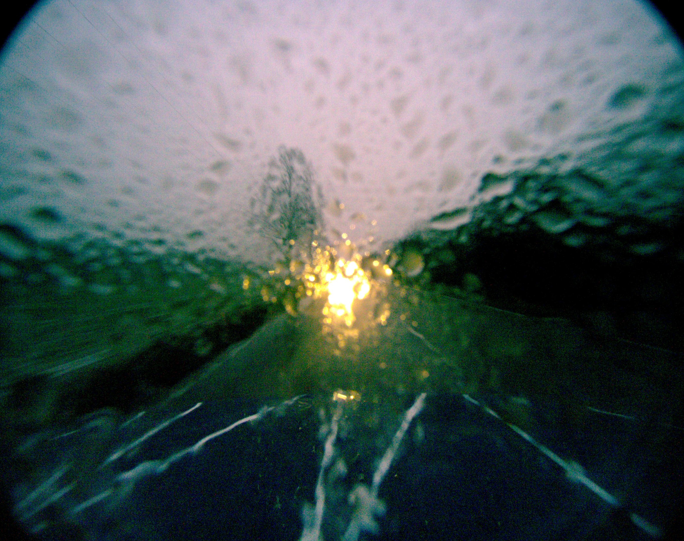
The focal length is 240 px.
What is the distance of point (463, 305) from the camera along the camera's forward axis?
10.4m

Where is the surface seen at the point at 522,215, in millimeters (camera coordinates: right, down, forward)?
(15342, -4919, 20569)

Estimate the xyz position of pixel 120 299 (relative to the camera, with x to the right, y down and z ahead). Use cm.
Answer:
(-2708, 320, 2921)

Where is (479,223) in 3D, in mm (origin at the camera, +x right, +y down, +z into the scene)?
(13602, -4906, 23962)

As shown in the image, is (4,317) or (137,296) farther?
(137,296)

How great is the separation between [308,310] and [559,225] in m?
16.1

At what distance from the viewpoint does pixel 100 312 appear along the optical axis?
19556mm

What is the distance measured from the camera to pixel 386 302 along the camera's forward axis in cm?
1208

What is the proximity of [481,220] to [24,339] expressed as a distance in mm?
32857

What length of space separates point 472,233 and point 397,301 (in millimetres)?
16933

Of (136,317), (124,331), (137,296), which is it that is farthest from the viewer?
(137,296)

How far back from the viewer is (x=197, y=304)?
23629mm

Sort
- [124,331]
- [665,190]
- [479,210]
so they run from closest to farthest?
[665,190] → [124,331] → [479,210]

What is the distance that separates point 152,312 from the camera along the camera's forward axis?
18970 millimetres

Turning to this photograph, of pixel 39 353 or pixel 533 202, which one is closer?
pixel 39 353

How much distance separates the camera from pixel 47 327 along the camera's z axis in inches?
569

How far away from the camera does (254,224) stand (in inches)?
794

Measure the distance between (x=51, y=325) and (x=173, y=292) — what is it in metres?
26.0

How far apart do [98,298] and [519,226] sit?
4641cm

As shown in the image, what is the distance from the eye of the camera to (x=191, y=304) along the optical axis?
23.3 metres

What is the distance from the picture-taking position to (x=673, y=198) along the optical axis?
9916mm

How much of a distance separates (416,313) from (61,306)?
3356cm
